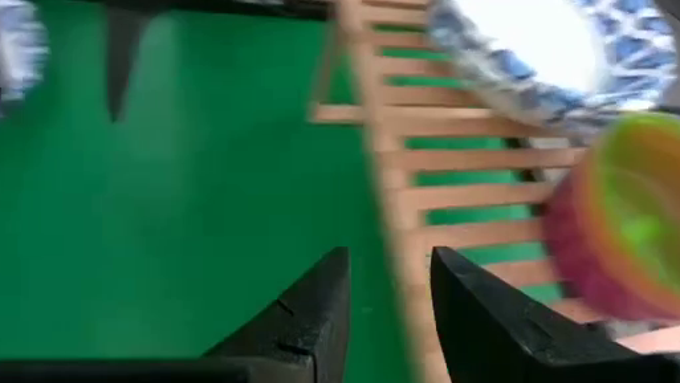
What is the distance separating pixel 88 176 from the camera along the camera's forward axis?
1.291ft

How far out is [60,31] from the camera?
461 millimetres

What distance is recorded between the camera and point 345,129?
1.600ft

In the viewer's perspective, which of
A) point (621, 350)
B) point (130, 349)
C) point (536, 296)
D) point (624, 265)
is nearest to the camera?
point (621, 350)

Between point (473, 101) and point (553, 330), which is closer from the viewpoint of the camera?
point (553, 330)

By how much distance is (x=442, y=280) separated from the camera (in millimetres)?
95

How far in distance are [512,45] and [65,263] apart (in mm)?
365

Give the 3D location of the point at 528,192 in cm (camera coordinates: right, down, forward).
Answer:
(12.4, 0.1, 27.9)

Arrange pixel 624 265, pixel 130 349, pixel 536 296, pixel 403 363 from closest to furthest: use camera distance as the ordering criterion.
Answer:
pixel 624 265
pixel 536 296
pixel 130 349
pixel 403 363

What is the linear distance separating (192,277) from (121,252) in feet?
0.203

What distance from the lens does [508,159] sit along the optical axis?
0.289m

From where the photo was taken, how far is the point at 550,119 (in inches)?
9.98

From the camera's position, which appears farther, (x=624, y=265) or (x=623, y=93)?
(x=623, y=93)

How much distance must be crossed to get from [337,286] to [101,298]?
1.091 ft

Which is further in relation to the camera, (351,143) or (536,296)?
(351,143)

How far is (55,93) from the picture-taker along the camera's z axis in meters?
0.425

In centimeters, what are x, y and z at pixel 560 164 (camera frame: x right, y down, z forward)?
(15.5, -1.9, 29.7)

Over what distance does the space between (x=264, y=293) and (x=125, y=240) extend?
0.125 m

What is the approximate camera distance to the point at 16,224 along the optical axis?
360mm

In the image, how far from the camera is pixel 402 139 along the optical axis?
10.91 inches

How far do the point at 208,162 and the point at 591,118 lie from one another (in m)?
0.329

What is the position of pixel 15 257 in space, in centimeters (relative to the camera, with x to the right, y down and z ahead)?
(-25.3, 5.2, 34.8)

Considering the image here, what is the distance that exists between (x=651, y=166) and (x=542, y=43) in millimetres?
121
